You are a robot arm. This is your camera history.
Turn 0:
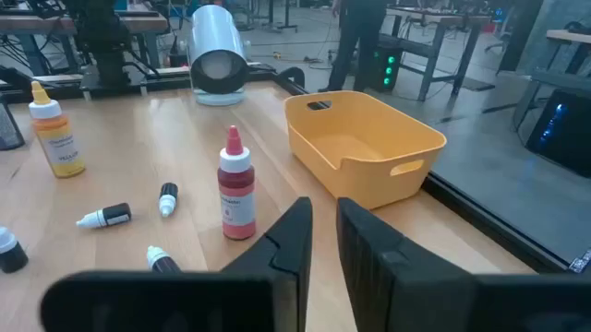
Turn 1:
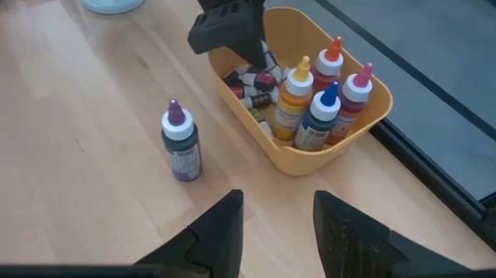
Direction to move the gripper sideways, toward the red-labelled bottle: right.
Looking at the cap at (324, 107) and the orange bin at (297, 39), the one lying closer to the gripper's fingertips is the cap.
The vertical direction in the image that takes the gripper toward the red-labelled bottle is up.
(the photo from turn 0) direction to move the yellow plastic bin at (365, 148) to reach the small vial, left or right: left
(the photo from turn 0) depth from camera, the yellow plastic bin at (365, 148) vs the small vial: farther
